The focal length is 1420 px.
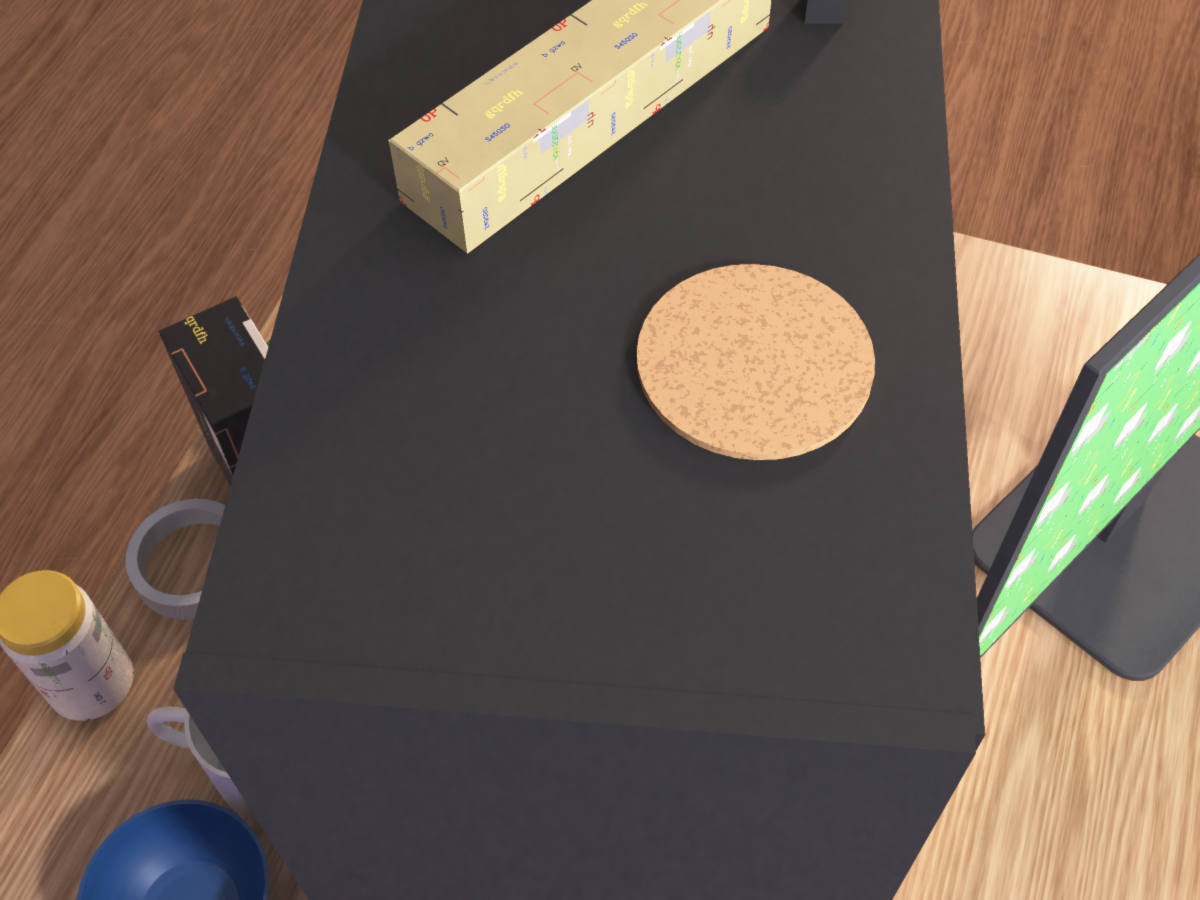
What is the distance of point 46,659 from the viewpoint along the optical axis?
94.5 cm

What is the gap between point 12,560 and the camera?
2.092 metres

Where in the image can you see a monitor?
[1091, 481]

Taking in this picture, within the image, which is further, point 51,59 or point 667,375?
point 51,59

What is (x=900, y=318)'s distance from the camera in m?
0.570

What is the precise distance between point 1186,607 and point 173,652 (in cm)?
75.9

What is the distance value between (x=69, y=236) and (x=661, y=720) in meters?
2.222

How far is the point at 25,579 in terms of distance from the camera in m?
0.957

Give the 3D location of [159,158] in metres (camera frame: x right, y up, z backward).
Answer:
(-0.789, 0.522, -2.540)

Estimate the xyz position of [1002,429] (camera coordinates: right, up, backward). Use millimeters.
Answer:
(330, 17, -1164)

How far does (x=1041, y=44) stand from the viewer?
267.9 centimetres

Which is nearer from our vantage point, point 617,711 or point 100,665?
point 617,711

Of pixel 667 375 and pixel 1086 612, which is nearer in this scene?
pixel 667 375

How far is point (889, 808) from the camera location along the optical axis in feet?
1.704

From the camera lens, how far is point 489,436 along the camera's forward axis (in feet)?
1.775

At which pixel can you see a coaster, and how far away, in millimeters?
(755, 362), 554 millimeters

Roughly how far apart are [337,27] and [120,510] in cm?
110.0

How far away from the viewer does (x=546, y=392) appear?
552 mm

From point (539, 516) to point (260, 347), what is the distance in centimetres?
55.3
